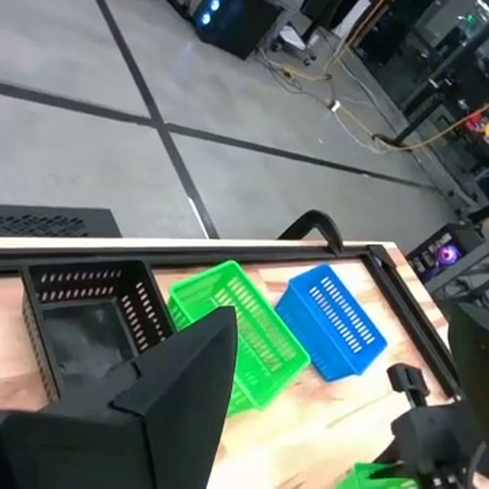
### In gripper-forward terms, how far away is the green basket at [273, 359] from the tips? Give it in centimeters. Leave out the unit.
34.6

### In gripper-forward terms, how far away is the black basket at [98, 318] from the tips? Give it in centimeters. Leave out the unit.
27.7

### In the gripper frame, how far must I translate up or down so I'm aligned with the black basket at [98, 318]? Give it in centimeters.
15.2 down

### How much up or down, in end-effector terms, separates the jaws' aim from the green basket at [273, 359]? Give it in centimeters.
24.3 down

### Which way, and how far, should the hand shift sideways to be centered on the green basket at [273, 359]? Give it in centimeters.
4.6 left

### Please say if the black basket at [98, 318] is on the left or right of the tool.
left

